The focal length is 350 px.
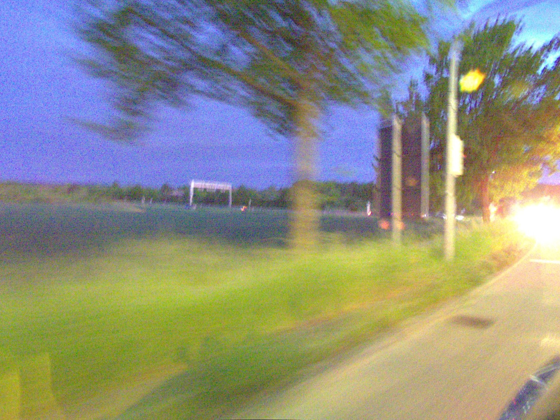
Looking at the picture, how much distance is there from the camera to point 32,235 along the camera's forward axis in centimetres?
2837

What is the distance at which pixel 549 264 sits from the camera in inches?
408

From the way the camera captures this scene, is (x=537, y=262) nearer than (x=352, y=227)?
Yes

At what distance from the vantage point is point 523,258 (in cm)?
1046

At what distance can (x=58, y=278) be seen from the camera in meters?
12.3

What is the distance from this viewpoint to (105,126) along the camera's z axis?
6.63m

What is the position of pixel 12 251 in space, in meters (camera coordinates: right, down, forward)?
(-14.87, 2.25, 18.60)

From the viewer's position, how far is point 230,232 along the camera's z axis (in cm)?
3571

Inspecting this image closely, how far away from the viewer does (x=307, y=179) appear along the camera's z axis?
6.05 meters

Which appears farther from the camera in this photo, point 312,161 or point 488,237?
point 488,237

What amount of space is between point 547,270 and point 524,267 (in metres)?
0.53

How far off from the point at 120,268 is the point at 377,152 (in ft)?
37.2

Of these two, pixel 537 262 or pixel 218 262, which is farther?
pixel 218 262

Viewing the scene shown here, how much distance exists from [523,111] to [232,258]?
1585cm

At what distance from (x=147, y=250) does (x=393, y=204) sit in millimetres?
15194

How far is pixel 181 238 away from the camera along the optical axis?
27688mm

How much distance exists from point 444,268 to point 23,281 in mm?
13019

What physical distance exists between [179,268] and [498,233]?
11.6 m

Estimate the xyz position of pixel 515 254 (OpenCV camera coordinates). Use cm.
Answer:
(658, 121, 1012)

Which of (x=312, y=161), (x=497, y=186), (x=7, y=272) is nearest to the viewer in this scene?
(x=312, y=161)

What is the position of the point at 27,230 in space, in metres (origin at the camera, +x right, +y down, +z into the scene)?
(-24.48, 1.93, 32.44)

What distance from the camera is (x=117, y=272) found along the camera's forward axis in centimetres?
1375

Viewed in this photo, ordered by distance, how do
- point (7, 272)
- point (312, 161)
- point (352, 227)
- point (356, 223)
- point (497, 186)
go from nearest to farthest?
1. point (312, 161)
2. point (7, 272)
3. point (497, 186)
4. point (352, 227)
5. point (356, 223)
